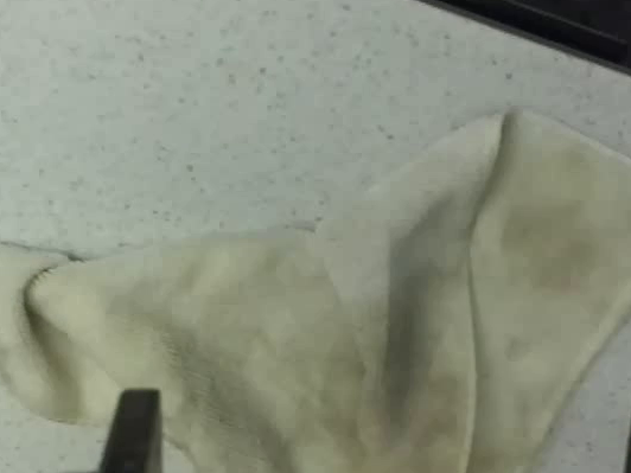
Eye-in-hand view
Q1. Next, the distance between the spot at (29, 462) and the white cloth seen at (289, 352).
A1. 0.133 meters

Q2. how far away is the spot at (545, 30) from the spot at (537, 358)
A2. 0.126 meters

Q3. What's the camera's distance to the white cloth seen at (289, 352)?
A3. 0.349 meters

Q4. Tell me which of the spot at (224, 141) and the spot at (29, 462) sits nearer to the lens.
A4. the spot at (224, 141)

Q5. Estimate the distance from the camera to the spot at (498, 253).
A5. 0.333 meters

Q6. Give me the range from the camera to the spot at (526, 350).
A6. 0.351 meters

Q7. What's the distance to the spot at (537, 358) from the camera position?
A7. 0.352 meters

